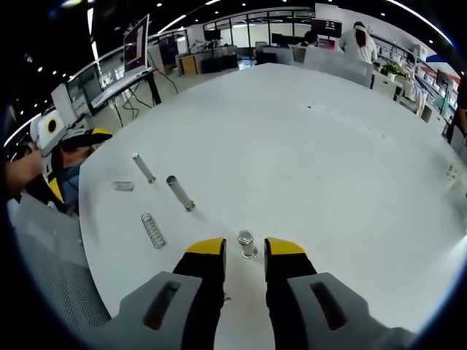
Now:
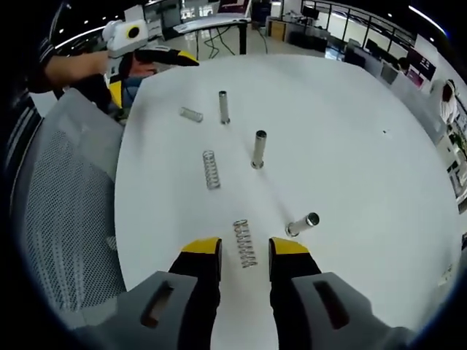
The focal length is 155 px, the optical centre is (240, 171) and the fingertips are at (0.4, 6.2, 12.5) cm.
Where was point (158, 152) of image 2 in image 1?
[110, 232]
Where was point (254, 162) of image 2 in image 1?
[186, 206]
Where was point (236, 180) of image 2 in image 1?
[177, 230]
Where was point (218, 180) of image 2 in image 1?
[162, 237]
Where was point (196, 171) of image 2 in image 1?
[142, 238]
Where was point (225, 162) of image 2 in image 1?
[162, 219]
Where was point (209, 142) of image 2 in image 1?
[144, 205]
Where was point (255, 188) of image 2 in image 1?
[195, 231]
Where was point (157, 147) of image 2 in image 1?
[107, 228]
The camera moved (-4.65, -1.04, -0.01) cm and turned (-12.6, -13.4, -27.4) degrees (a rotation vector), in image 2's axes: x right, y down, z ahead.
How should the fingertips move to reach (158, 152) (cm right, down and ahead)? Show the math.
Same point in image 1: (110, 232)
Lens distortion: too large to triangulate
Depth by eye ≈ 21.6 cm
Right of the camera ≈ -12.7 cm
Down from the camera ≈ -3.0 cm
From the fingertips = (right, down, depth) - fingertips = (-12.7, -3.0, 21.6) - (0.4, 6.2, 12.5) = (-13.1, -9.2, 9.1) cm
Would closing now pinch that exact spot? no
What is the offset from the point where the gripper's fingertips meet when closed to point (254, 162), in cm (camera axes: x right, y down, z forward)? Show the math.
Same point in image 1: (186, 206)
Lens distortion: too large to triangulate
Depth by eye ≈ 19.4 cm
Right of the camera = (x - centre x) · depth / focal length = (254 - 240) · 19.4 / 155 = 1.8 cm
Down from the camera = (y - centre y) · depth / focal length = (162 - 171) · 19.4 / 155 = -1.1 cm
From the fingertips = (right, down, depth) - fingertips = (1.8, -1.1, 19.4) - (0.4, 6.2, 12.5) = (1.4, -7.3, 6.9) cm
Would closing now pinch that exact spot? no
